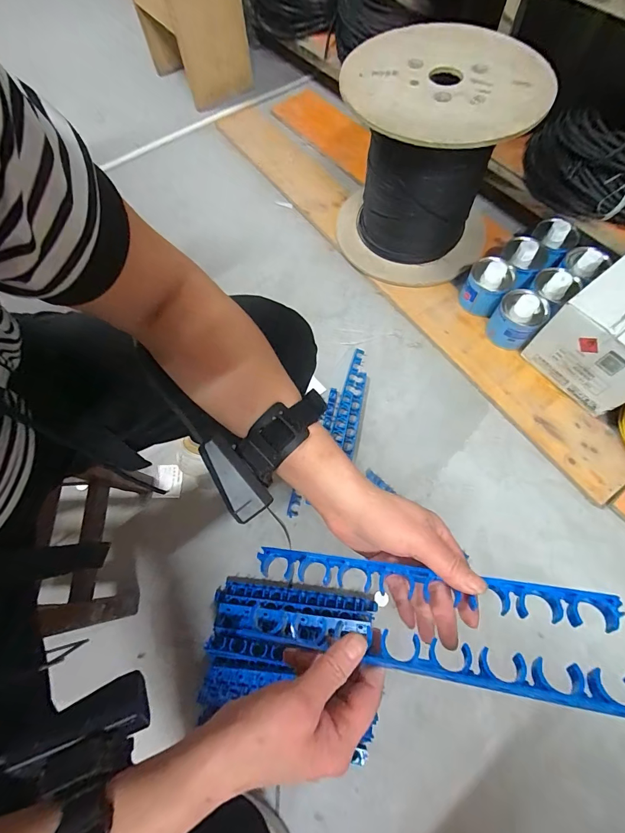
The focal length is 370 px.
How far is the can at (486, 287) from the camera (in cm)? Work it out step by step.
Edge pixels: (505, 261), (465, 310)
True size ≈ 14.7 cm
Size in the image = √((505 − 465)² + (310 − 261)²) = 63 px
Depth = focal length × true size ÷ size in the image = 370 × 14.7 ÷ 63 = 86.3 cm
